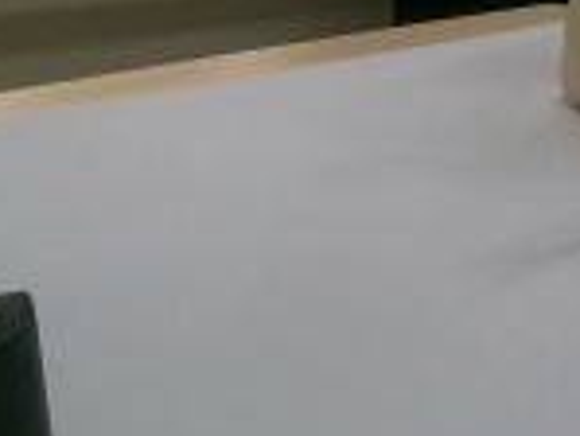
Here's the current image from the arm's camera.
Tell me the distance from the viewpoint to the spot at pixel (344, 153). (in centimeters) The spot at pixel (344, 153) sits about 43.8 centimeters away.
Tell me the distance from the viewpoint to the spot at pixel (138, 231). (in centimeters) The spot at pixel (138, 231) sits about 36.1 centimeters away.
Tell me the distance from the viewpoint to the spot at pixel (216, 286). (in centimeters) The spot at pixel (216, 286) sits about 32.6 centimeters away.
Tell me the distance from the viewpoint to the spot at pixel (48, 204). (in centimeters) The spot at pixel (48, 204) sits about 38.3 centimeters away.
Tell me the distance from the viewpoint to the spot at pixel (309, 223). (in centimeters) The spot at pixel (309, 223) sits about 37.1 centimeters away.
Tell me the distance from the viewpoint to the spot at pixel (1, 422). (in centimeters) The spot at pixel (1, 422) sits about 7.8 centimeters away.
